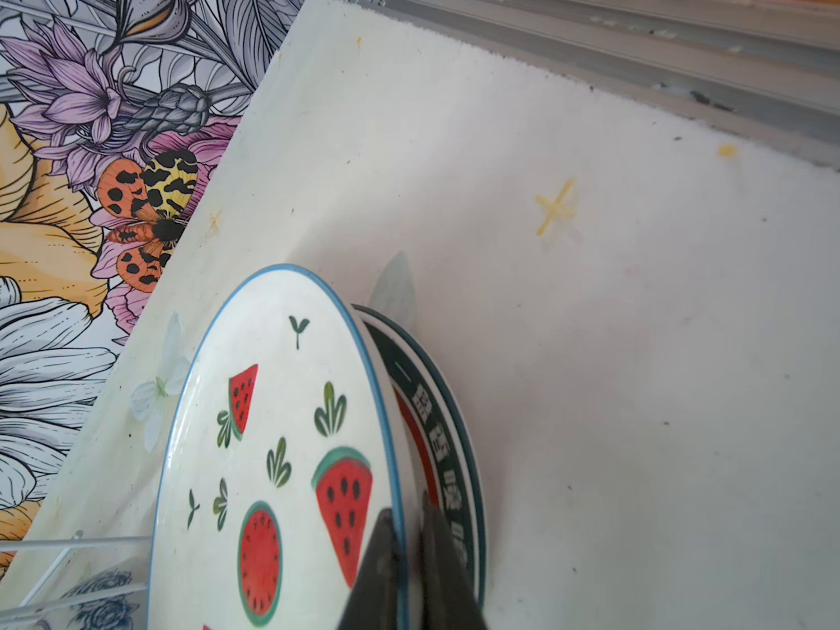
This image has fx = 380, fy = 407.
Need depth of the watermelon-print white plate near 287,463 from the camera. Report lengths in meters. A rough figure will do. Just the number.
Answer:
0.15
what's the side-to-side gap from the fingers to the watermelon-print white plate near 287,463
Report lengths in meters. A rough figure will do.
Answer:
0.05 left
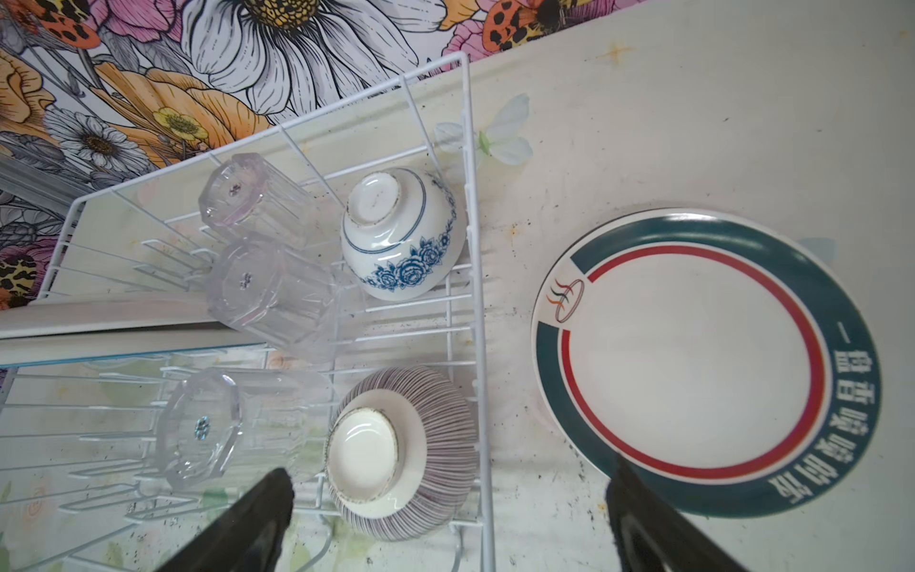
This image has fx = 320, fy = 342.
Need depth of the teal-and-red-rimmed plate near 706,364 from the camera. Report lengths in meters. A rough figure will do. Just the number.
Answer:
0.21
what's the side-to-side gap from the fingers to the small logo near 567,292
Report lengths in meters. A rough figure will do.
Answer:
0.09 right
